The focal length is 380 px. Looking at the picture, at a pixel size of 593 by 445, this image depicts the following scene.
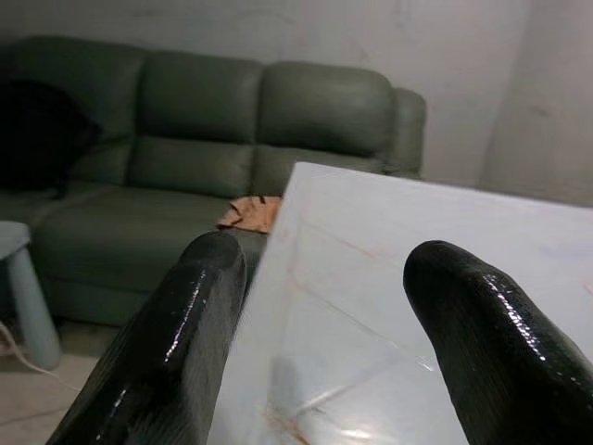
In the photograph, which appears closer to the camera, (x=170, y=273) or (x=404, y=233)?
(x=170, y=273)

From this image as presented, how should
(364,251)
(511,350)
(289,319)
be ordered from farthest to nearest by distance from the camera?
(364,251) > (289,319) > (511,350)

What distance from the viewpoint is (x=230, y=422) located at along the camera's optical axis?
211 millimetres

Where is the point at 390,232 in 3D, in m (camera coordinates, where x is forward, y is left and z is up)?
(0.506, -0.119, -0.013)

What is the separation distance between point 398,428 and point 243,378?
9.9cm

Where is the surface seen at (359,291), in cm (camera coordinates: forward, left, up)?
(35.8, -5.5, -6.5)

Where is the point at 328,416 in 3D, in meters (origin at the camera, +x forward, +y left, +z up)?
(0.224, -0.016, -0.115)

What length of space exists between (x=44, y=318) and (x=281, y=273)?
3.125 ft

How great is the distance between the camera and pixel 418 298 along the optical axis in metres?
0.10

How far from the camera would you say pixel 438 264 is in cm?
8.9

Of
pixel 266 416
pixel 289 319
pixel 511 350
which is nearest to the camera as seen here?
pixel 511 350

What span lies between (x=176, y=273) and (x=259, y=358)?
20.1 centimetres

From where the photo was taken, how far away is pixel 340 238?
0.46 metres

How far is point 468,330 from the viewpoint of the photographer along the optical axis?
0.07 m

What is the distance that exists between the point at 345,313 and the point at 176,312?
272 millimetres

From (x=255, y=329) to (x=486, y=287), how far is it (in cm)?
23.5

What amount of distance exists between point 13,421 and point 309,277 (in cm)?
97.1

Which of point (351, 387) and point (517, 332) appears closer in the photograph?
point (517, 332)

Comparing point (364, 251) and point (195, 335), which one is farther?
point (364, 251)

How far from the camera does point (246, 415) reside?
0.22 meters

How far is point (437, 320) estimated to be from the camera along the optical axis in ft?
0.29

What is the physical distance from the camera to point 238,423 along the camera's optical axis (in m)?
0.21

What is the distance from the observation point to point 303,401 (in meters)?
0.23
